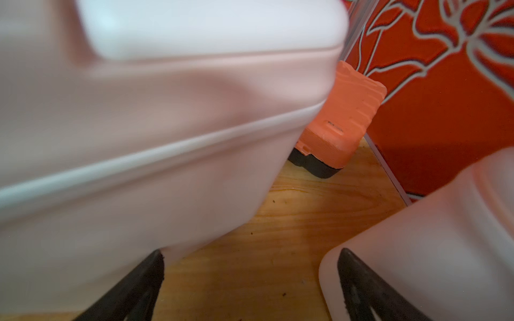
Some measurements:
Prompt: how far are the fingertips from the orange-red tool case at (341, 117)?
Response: 17.5 cm

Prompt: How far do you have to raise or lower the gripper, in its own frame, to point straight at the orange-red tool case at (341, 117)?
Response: 3.5 cm up

